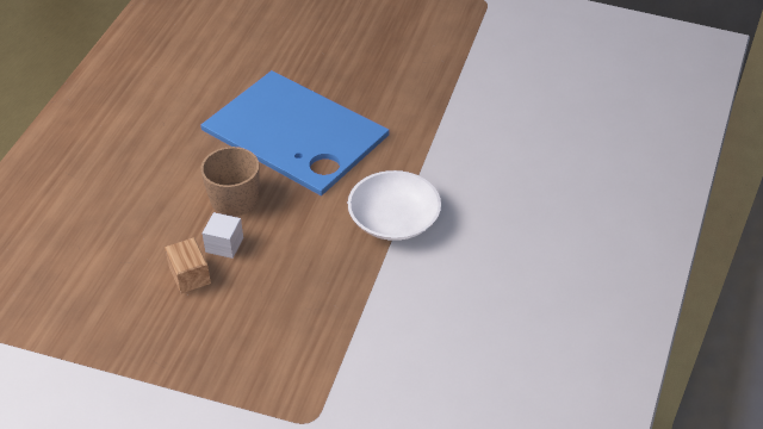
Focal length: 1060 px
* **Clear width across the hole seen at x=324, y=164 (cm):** 3.3 cm
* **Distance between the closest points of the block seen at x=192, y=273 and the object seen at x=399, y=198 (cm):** 14.9 cm
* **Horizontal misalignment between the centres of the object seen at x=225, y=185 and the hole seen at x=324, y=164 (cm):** 10.1 cm
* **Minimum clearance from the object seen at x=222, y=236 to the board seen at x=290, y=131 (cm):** 9.2 cm
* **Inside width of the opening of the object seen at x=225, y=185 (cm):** 5.3 cm
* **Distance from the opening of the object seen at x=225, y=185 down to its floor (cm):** 4.4 cm
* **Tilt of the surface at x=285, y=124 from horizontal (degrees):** 0°
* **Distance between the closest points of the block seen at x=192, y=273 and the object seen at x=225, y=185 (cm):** 5.6 cm
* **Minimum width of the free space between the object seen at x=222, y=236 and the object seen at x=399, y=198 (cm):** 10.6 cm
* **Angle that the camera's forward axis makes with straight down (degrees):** 44°
